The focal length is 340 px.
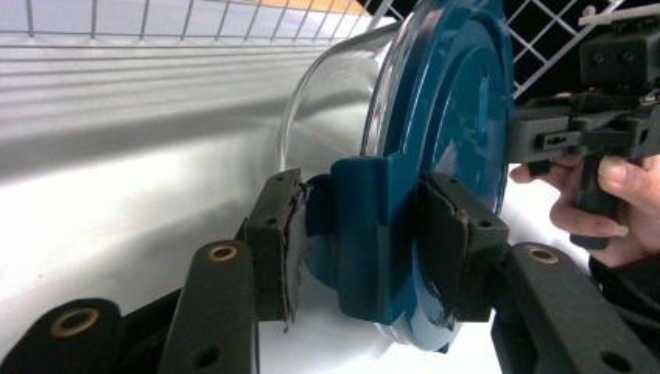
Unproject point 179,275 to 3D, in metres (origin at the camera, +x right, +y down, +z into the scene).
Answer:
(-0.059, 0.035, 0.133)

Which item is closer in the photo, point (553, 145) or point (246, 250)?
point (246, 250)

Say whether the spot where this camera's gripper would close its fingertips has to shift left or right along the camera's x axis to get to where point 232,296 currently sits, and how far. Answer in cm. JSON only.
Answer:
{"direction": "left", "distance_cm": 2.7}

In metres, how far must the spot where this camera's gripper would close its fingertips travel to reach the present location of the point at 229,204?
0.077

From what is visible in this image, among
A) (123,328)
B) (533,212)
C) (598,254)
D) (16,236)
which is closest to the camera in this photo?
(123,328)

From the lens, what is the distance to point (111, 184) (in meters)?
0.139

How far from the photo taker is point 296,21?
1.055 ft

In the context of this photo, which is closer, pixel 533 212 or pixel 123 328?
pixel 123 328

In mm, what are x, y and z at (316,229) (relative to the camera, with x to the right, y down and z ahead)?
(-3, 13, 101)

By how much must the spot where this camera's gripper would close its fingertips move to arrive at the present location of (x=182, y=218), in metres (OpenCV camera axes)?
(-0.074, 0.007, 0.034)

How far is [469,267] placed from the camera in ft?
0.234

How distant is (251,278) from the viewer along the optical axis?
6.2 cm

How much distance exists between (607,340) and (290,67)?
0.828ft

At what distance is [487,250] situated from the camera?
71 mm

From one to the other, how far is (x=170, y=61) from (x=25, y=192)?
0.110 meters

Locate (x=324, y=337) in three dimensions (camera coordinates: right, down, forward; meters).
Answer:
(-0.002, 0.072, 0.161)

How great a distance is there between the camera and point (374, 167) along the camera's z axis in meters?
0.088

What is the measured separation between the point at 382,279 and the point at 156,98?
15.3cm

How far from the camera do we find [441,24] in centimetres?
9.7

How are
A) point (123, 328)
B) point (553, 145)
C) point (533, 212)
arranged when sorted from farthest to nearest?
point (533, 212), point (553, 145), point (123, 328)

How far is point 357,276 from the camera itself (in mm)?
96

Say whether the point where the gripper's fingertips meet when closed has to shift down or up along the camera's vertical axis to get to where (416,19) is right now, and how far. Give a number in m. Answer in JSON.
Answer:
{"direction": "up", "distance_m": 0.056}

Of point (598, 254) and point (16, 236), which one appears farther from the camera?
point (598, 254)

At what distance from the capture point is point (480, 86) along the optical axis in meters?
0.154

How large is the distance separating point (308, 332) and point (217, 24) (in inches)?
8.76

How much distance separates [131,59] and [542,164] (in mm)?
273

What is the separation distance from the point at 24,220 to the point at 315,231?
0.103 metres
